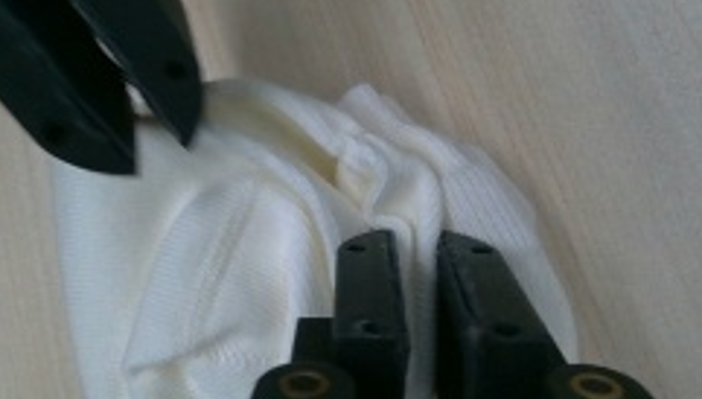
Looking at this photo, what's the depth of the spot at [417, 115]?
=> Its depth is about 0.130 m.
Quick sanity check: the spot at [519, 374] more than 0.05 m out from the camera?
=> Yes
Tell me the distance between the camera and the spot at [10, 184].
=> The spot at [10, 184] sits about 0.151 m away.
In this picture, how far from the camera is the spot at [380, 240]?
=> Looks like 0.088 m.
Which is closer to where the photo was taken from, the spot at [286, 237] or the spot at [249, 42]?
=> The spot at [286, 237] is closer.
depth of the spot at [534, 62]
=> 0.127 m, roughly.
